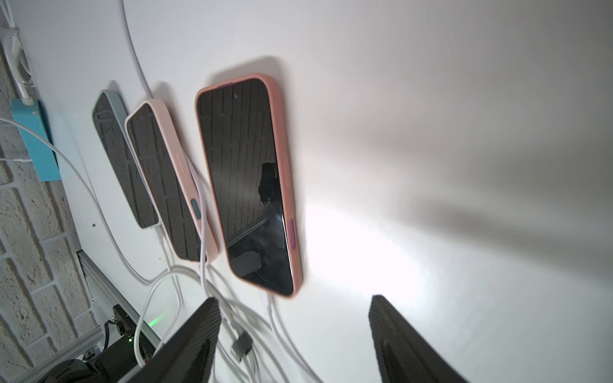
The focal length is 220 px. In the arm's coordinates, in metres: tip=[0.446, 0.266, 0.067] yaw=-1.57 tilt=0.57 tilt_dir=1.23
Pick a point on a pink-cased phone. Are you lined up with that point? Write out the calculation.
Pink-cased phone: at (246, 186)
Going straight down, the gripper lands at: (340, 251)
Offset right in the image: about -0.068 m
Offset up in the image: about 0.032 m
Image right, in the arm's axes = (cos(yaw), sin(yaw)) = (cos(-1.57), sin(-1.57)) = (0.001, -1.000)
Image up, in the arm's axes = (-sin(yaw), cos(yaw)) = (1.000, 0.001)
Move = offset right * image right + offset up * image up = -0.068 * (0.001, -1.000) + 0.032 * (1.000, 0.001) = (0.032, 0.068) m
Target = tip + move = (0.446, 0.266) + (0.032, 0.068) = (0.478, 0.334) m
Length of the move = sqrt(0.032^2 + 0.068^2) = 0.075 m
Lined up (within 0.02 m)? 0.075 >= 0.02, so no
